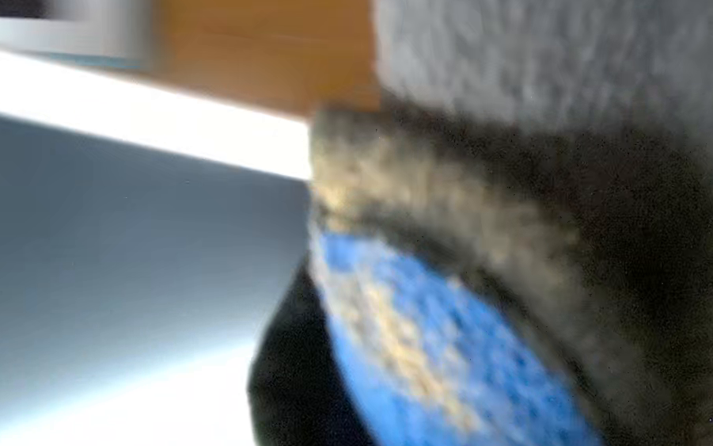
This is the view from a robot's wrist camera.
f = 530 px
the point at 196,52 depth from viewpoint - 17.5 cm
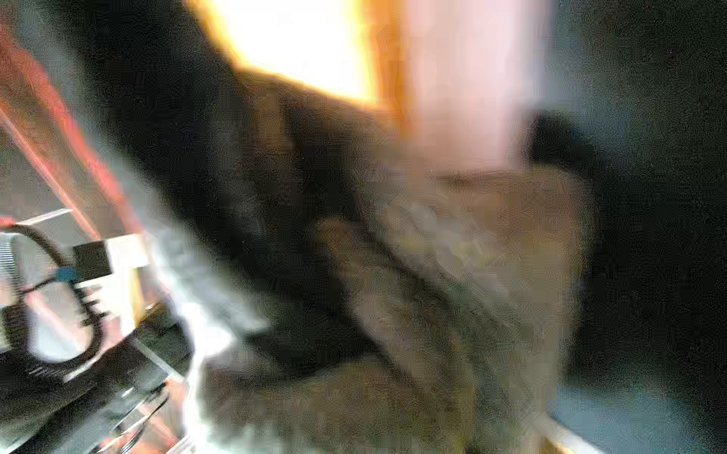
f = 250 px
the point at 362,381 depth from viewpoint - 6.0 cm
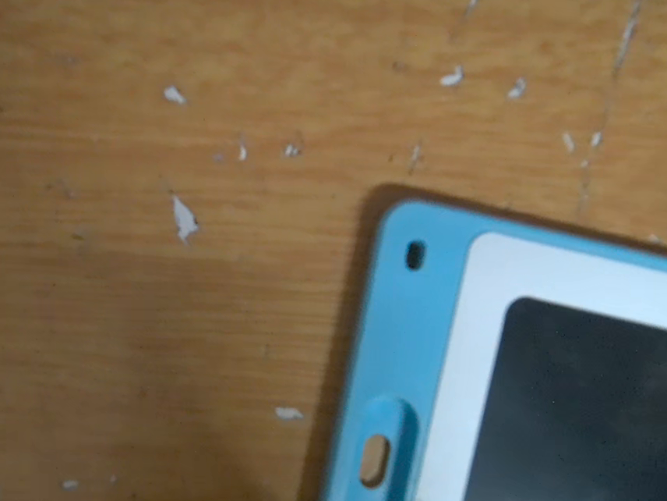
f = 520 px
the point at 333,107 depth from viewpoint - 9.8 cm
